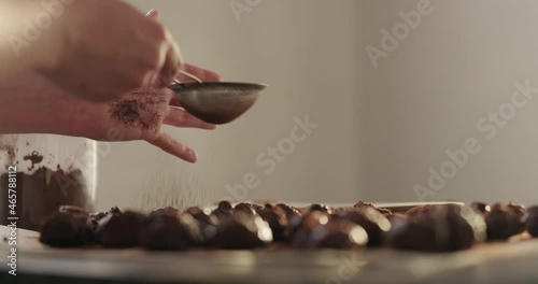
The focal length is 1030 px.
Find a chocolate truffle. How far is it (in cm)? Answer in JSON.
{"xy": [437, 228], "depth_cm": 47.2}
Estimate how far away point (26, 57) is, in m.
0.539
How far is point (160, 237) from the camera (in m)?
0.493
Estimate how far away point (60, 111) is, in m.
0.685
